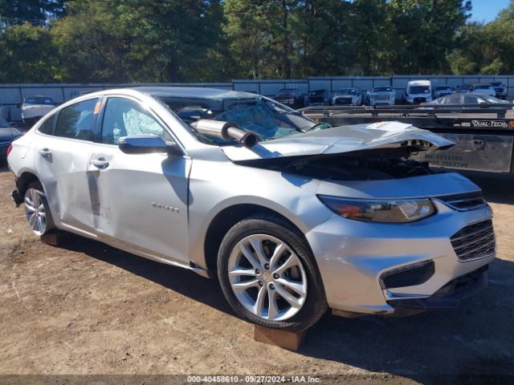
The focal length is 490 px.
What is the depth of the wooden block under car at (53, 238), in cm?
523.0
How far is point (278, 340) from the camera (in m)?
3.176
